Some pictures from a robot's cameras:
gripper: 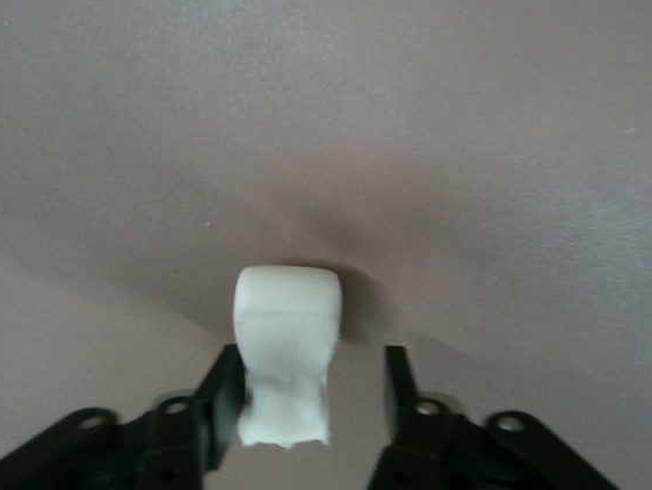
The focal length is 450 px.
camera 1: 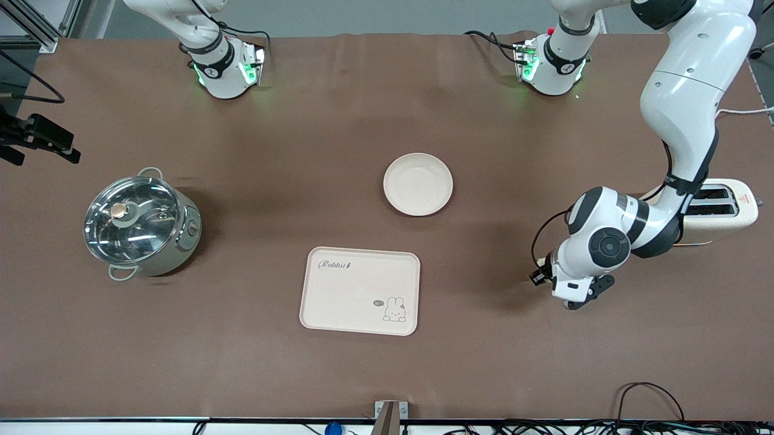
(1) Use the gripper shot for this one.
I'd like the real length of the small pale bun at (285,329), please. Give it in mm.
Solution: I'd guess 60 mm.
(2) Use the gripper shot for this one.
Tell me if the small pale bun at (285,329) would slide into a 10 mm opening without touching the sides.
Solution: no
